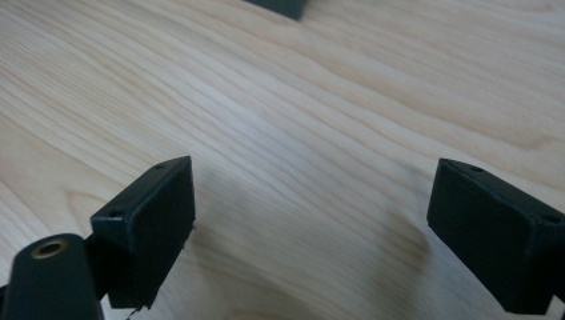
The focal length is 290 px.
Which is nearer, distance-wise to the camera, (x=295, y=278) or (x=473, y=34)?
(x=295, y=278)

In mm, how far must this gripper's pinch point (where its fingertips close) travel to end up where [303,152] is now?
13

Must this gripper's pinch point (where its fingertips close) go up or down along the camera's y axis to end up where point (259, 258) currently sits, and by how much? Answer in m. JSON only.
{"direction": "down", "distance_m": 0.028}

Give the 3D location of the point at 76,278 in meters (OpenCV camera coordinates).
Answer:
(-0.036, 0.021, 0.051)

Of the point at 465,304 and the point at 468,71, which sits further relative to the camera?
the point at 468,71

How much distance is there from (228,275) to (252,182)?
35 mm

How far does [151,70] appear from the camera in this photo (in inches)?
5.62

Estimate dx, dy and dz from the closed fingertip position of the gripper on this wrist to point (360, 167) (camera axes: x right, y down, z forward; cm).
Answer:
(2.3, -0.3, 0.5)

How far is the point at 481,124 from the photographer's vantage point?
128 mm

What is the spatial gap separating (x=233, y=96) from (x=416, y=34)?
10.5 cm

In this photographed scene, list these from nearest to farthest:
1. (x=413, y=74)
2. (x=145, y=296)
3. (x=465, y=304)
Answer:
(x=145, y=296)
(x=465, y=304)
(x=413, y=74)

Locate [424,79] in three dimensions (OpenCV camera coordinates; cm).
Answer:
(6.9, -3.9, 14.0)

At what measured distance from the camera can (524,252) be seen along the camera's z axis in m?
0.06

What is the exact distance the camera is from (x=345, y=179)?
0.12 m

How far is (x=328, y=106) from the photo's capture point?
132mm

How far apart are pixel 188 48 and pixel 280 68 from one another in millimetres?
50

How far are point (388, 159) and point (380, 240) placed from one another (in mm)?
34

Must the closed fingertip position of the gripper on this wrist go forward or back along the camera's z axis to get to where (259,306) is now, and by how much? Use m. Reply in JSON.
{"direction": "back", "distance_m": 0.018}

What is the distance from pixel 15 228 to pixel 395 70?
17.3 cm

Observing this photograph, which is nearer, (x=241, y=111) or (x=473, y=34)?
(x=241, y=111)

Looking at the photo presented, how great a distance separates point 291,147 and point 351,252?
48mm

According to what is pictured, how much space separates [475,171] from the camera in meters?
0.08

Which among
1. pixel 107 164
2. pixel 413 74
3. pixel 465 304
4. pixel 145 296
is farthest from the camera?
pixel 413 74

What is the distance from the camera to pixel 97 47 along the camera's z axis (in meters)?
0.15

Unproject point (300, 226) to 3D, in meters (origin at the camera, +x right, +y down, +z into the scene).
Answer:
(0.007, 0.024, 0.106)

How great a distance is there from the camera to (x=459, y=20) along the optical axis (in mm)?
161

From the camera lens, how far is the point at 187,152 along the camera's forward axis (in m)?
0.12
